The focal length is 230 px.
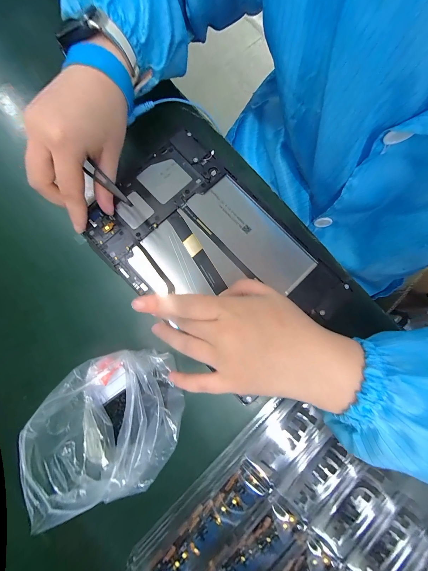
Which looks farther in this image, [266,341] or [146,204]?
[146,204]

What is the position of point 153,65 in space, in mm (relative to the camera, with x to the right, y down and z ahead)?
(-58, -210, 224)

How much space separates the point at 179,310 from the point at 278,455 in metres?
0.176

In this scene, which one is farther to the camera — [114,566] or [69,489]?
[114,566]

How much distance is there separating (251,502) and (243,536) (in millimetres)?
30

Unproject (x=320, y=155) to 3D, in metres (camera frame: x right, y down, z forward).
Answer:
(0.101, -0.123, 0.221)

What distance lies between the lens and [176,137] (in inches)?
9.53

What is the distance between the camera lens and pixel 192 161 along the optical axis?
240 millimetres

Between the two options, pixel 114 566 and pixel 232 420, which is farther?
pixel 114 566

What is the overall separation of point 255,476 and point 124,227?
26.8 cm

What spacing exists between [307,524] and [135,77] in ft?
1.410

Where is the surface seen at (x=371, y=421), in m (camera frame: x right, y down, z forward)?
(0.096, 0.082, 0.140)

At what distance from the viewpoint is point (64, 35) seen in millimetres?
186

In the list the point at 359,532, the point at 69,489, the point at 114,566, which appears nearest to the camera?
the point at 69,489

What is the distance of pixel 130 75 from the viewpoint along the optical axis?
207 millimetres

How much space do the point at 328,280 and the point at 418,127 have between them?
0.126 metres

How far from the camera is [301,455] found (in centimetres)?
22.1

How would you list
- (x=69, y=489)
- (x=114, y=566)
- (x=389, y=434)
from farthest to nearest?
(x=114, y=566) > (x=69, y=489) > (x=389, y=434)

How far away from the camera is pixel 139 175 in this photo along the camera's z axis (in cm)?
23.8

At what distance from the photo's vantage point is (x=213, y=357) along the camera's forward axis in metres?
0.170

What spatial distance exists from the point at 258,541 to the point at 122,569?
0.930 ft

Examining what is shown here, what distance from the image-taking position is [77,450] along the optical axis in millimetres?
192

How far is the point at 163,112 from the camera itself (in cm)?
25.3
